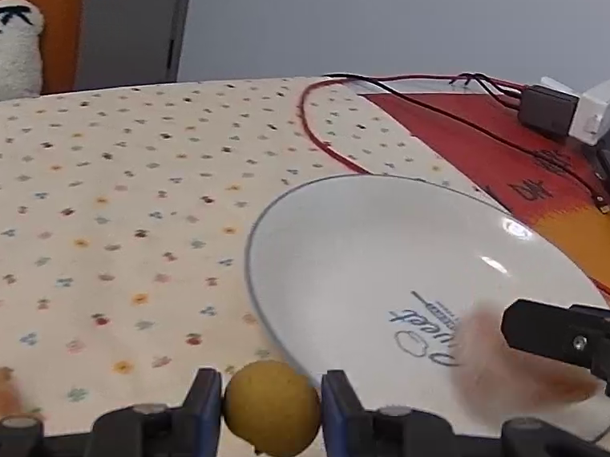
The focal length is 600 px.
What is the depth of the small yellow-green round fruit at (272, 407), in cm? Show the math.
Actual size ≈ 2.0 cm
Endpoints: (248, 441), (299, 373)
Size in pixels = √((299 − 248)² + (441 − 373)²) = 85 px
Distance = focal length × actual size / size in pixels = 600 × 2.0 / 85 = 14.1 cm
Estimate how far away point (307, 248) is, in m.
0.314
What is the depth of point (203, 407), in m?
0.118
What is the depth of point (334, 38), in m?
1.313
